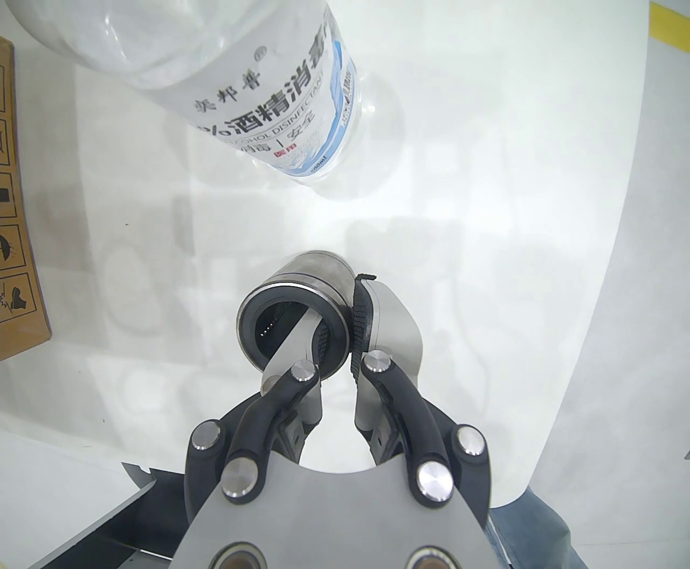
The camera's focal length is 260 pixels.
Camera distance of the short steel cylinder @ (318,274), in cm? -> 12.5 cm
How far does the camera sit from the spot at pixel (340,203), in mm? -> 165 mm
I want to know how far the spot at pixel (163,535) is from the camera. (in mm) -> 480 mm
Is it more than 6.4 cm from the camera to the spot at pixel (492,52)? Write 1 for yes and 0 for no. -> 1
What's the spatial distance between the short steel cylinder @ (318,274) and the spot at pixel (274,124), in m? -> 0.068 m
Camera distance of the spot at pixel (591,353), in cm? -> 76.2 cm
